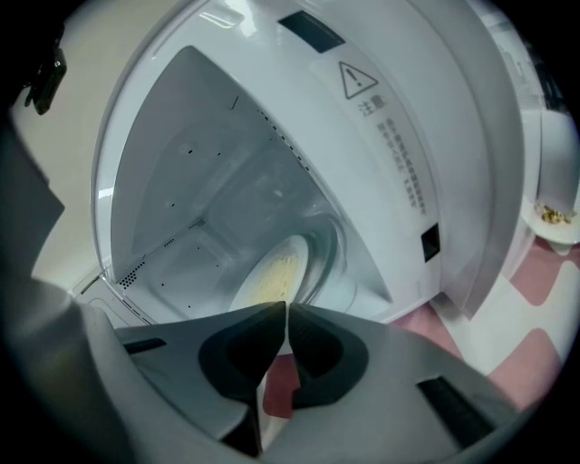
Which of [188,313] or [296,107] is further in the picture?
[188,313]

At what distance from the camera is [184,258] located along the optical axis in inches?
9.88

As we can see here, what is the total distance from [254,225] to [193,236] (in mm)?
152

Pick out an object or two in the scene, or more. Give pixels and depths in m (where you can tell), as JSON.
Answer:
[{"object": "microwave", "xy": [389, 136], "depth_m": 0.033}, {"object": "warning label", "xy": [372, 99]}]

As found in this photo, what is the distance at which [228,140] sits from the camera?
159 millimetres

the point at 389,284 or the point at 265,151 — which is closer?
the point at 389,284

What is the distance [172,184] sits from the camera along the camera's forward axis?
0.476 ft

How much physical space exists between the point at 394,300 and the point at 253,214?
307 mm

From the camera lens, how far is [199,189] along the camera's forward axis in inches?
8.89

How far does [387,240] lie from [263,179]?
0.275 meters

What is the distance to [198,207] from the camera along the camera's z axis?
27.1 centimetres

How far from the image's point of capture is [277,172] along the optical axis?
0.271 m

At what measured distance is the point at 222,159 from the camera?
199mm

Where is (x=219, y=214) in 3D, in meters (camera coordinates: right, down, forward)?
(-0.178, -0.044, 0.325)

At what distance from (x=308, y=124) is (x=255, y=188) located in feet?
0.905

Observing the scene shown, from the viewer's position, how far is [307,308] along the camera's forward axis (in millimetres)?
91

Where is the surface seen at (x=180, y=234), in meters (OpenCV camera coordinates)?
(-0.241, 0.006, 0.257)

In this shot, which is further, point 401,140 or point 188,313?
point 188,313
